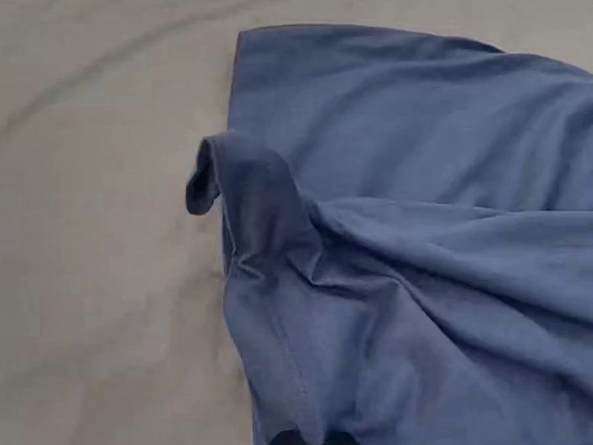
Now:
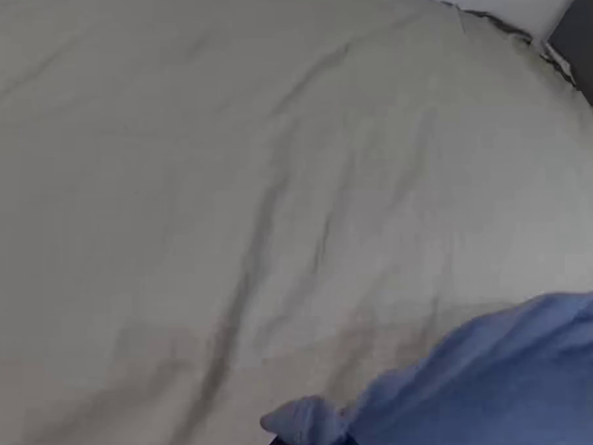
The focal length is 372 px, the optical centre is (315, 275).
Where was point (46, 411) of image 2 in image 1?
[90, 301]
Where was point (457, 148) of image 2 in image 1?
[559, 26]
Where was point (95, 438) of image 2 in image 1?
[156, 332]
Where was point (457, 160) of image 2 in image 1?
[562, 35]
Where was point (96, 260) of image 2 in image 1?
[161, 118]
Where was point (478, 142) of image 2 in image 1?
[577, 24]
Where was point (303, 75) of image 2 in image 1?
out of view
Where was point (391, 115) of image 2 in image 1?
out of view
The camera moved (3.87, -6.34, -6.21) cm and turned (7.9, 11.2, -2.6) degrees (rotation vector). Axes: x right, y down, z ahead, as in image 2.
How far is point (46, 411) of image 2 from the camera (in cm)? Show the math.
Match in image 1: (90, 301)
Lens distortion: too large to triangulate
Depth by eye: about 19.7 cm
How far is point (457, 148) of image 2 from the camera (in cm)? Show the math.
Match in image 1: (559, 26)
Lens distortion: too large to triangulate
Depth by eye: about 46.9 cm
